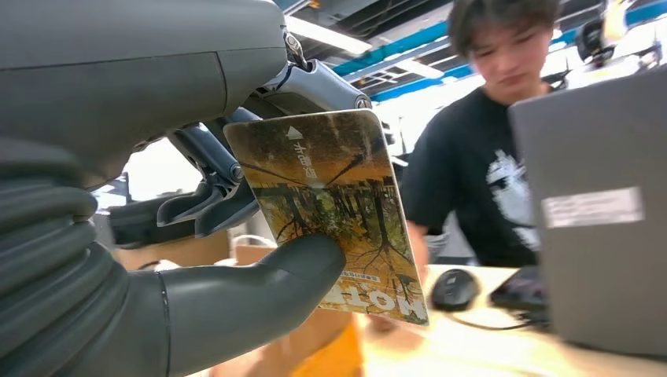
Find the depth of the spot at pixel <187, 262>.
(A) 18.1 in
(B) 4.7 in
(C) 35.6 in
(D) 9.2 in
C
